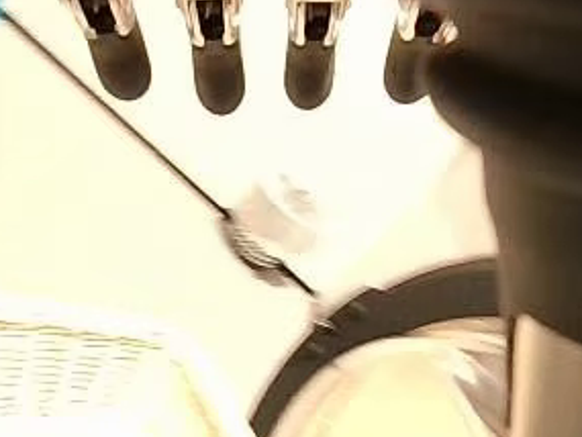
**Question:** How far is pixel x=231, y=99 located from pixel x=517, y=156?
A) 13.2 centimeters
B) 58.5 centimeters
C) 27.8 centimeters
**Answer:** A) 13.2 centimeters

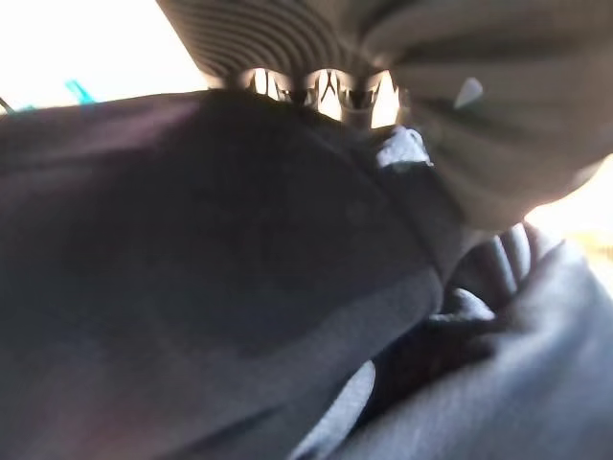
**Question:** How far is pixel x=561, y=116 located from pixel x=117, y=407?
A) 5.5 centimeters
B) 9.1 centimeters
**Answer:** B) 9.1 centimeters

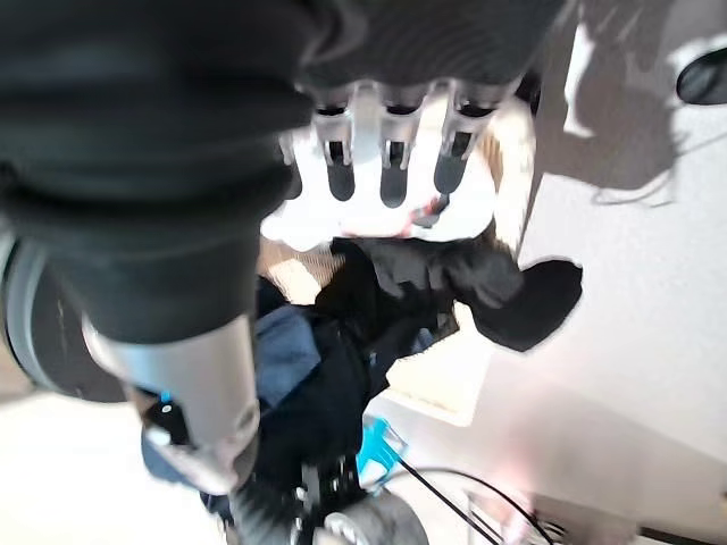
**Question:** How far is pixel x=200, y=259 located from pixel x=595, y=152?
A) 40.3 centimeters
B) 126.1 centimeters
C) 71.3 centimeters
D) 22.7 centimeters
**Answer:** C) 71.3 centimeters

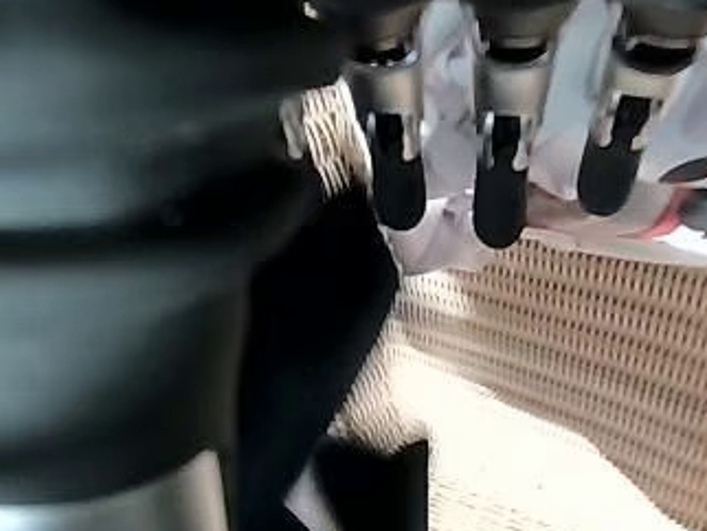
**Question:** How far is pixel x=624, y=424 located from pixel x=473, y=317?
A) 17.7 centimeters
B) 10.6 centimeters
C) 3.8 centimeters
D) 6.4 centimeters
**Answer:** B) 10.6 centimeters

